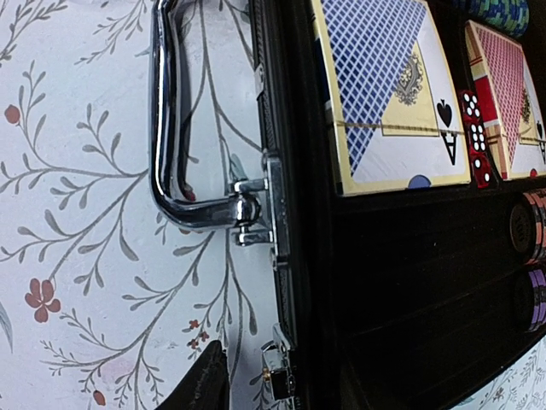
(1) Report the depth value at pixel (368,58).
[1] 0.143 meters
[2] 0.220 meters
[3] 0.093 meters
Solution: 3
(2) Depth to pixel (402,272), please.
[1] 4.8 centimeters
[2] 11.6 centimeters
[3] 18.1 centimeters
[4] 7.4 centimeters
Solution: 2
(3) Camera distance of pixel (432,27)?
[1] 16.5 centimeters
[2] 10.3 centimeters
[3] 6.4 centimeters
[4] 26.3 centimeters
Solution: 2
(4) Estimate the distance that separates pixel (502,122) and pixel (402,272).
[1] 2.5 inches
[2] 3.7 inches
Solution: 2
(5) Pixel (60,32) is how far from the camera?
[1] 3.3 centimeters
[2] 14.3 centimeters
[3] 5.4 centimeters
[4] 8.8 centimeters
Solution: 4
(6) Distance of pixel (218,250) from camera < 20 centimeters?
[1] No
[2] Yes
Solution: 2
